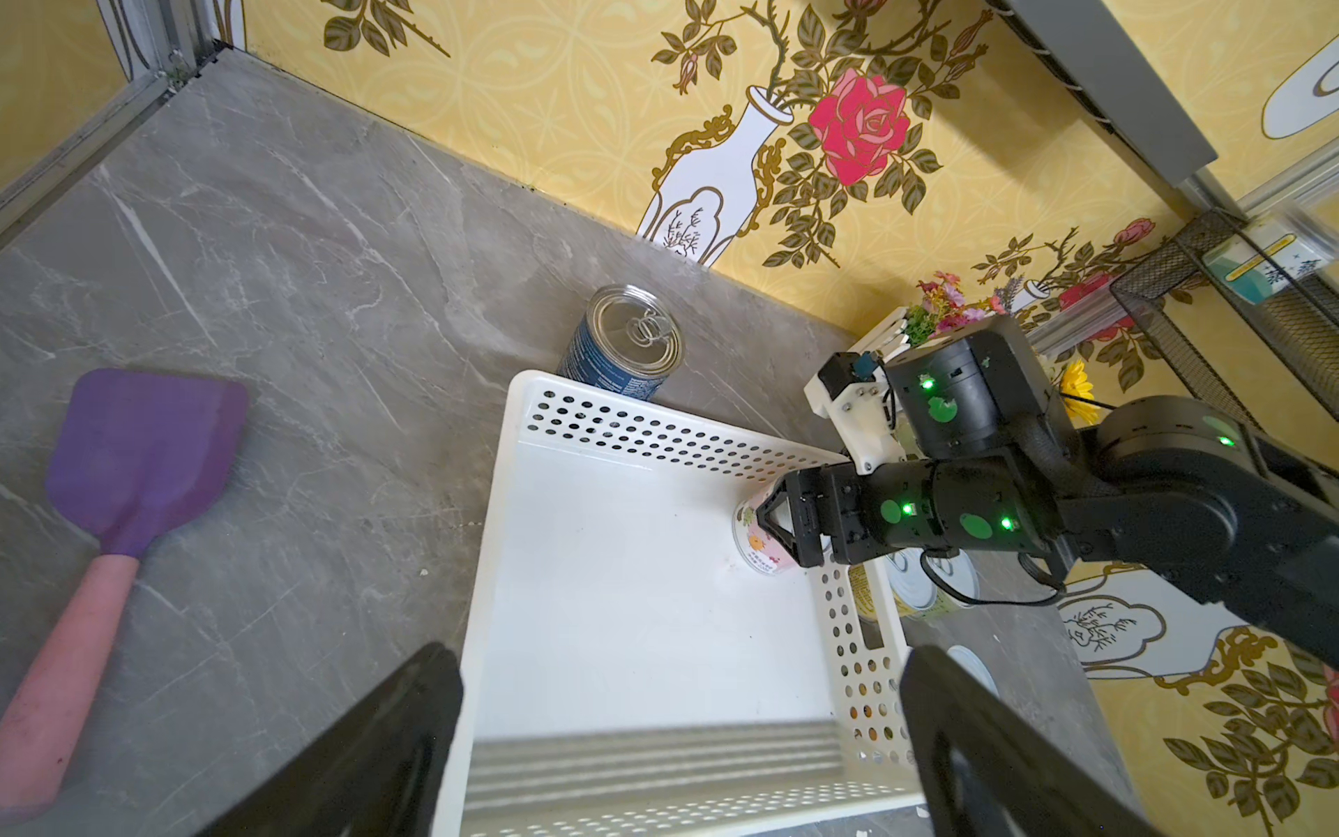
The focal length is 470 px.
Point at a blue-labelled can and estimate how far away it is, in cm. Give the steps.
Location: (625, 353)
Edges: (579, 322), (677, 366)
Apparent size = √((677 - 579)² + (366 - 322)²) = 107 px
Real size ≈ 8.3 cm
Depth = focal length · real size / apparent size = 470 · 8.3 / 107 = 36.5 cm
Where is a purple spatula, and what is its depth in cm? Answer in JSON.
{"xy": [150, 431], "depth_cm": 27.3}
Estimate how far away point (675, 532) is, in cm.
42.7
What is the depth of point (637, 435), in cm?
39.9
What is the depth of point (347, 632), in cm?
28.4
